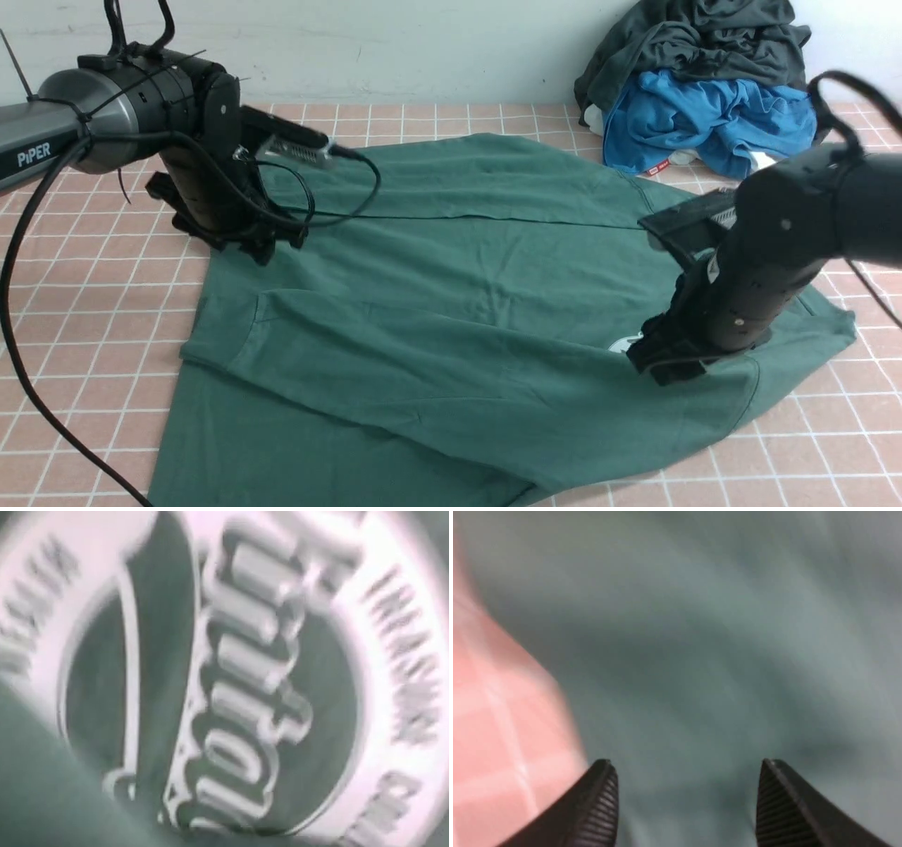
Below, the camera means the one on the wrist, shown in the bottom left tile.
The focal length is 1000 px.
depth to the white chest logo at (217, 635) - 165 mm
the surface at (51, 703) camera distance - 163 mm
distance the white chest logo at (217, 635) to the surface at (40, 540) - 32 mm
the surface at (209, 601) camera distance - 164 mm
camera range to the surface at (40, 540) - 160 mm
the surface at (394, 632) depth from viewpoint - 168 mm
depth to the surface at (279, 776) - 169 mm
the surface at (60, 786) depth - 162 mm
